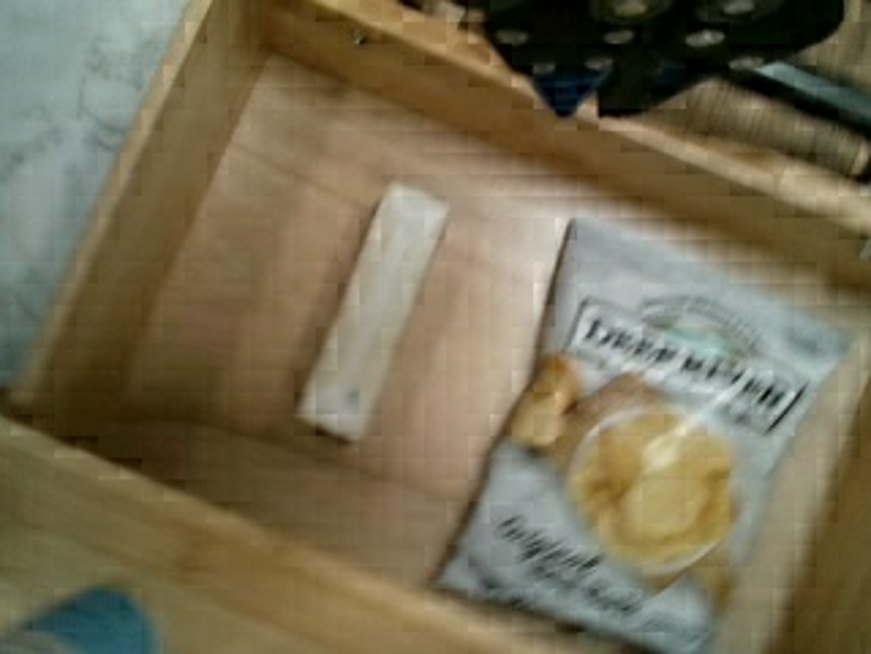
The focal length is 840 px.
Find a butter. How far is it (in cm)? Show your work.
Position in the image: (374, 312)
Edge pixels: (325, 432), (421, 192)
Size in pixels = sqrt((421 - 325)^2 + (432 - 192)^2) = 258 px
Physical size: about 11.7 cm
Depth = focal length * physical size / size in pixels = 840 * 11.7 / 258 = 38.1 cm
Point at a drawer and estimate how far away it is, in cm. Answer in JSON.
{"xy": [178, 246], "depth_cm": 40.9}
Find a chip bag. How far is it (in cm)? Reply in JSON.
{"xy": [654, 450], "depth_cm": 36.1}
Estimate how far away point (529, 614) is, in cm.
38.1
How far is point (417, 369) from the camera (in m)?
0.41
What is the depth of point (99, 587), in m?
0.30
